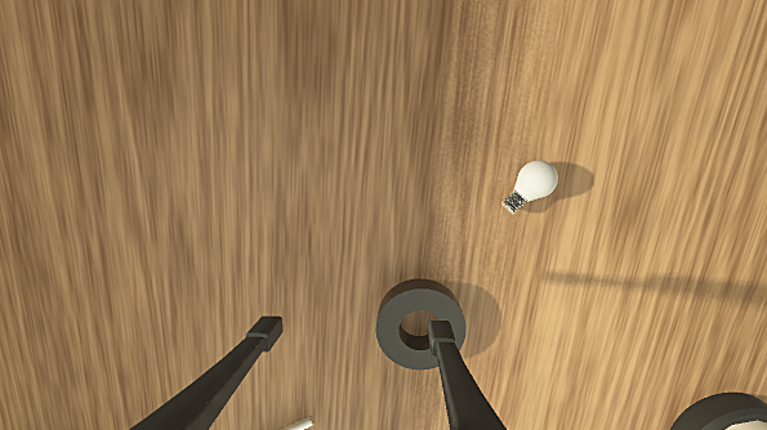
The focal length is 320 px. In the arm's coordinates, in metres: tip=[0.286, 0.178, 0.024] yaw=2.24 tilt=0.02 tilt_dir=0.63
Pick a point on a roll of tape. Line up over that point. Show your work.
Roll of tape: pixel (409, 301)
Where the gripper would land: (374, 256)
Error right in the image ~ 0.026 m
Error up in the image ~ -0.027 m
Image right, in the arm's axes = (cos(yaw), sin(yaw)) = (cos(2.24), sin(2.24)) = (-0.620, 0.784)
Image up, in the arm's axes = (-sin(yaw), cos(yaw)) = (-0.784, -0.620)
Move = error right * image right + error up * image up = 0.026 * (-0.620, 0.784) + (-0.027) * (-0.784, -0.620) = (0.005, 0.037) m
Target = tip + move = (0.286, 0.178) + (0.005, 0.037) = (0.291, 0.215) m
Length of the move = sqrt(0.005**2 + 0.037**2) = 0.037 m
Lined up before moving (within 0.02 m)? 0.037 >= 0.02, so no
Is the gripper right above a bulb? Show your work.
Bulb: pixel (531, 184)
Where the gripper would land: (374, 256)
Error right in the image ~ 0.101 m
Error up in the image ~ 0.057 m
Image right, in the arm's axes = (cos(yaw), sin(yaw)) = (cos(2.24), sin(2.24)) = (-0.620, 0.784)
Image up, in the arm's axes = (-sin(yaw), cos(yaw)) = (-0.784, -0.620)
Move = error right * image right + error up * image up = 0.101 * (-0.620, 0.784) + 0.057 * (-0.784, -0.620) = (-0.107, 0.044) m
Target = tip + move = (0.286, 0.178) + (-0.107, 0.044) = (0.179, 0.222) m
Length of the move = sqrt((-0.107)**2 + 0.044**2) = 0.116 m
Lined up (within 0.02 m)? 0.116 >= 0.02, so no
